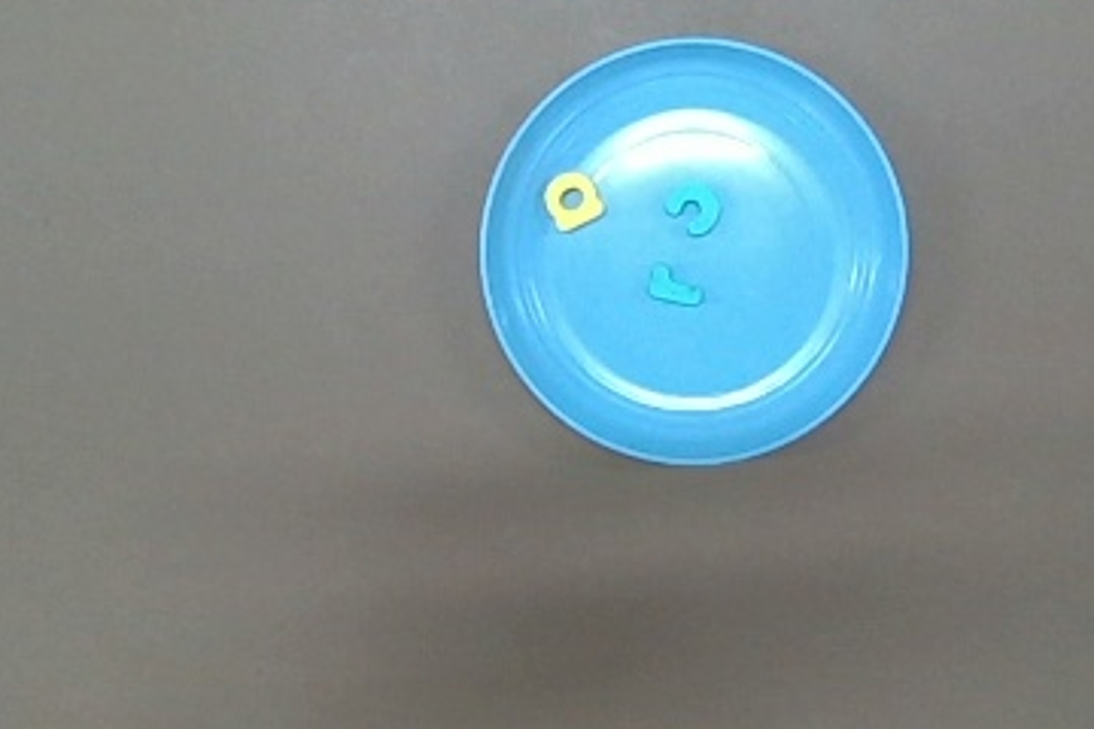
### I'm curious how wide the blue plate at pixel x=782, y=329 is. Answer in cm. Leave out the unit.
19.9

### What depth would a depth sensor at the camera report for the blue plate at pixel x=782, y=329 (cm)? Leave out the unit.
56.5

